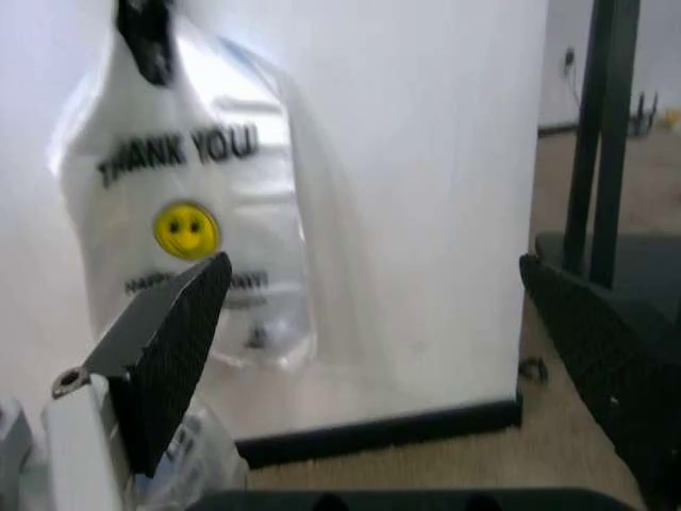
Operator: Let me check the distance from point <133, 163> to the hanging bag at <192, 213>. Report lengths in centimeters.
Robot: 9.4 centimeters
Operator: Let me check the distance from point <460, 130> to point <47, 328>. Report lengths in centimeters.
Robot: 67.6 centimeters
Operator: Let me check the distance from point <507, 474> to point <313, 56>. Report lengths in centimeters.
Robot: 56.1 centimeters
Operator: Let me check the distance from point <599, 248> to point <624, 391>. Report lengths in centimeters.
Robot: 97.6 centimeters
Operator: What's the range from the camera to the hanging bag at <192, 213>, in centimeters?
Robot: 46.8 centimeters
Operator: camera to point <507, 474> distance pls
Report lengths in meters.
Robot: 0.554 meters
